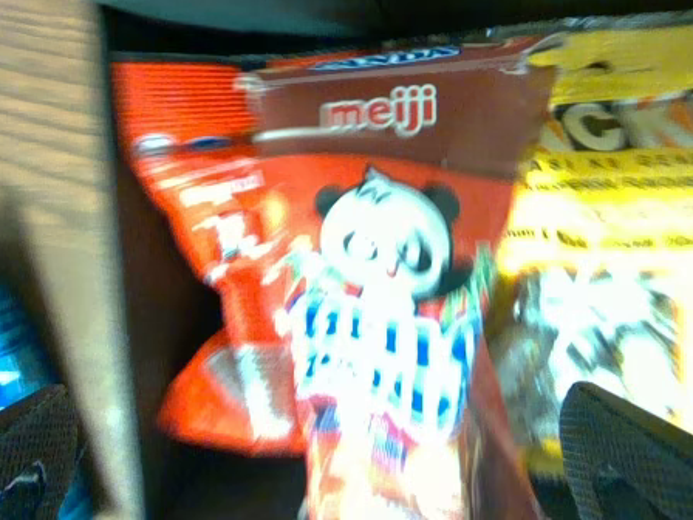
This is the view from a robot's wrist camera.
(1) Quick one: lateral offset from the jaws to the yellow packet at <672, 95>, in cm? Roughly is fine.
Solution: 10 cm to the right.
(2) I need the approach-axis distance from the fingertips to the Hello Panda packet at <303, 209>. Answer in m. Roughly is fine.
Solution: Approximately 0.07 m.
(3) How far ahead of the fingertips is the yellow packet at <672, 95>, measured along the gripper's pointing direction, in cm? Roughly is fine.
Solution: Approximately 7 cm.
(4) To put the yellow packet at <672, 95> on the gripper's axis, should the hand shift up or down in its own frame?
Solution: Up.
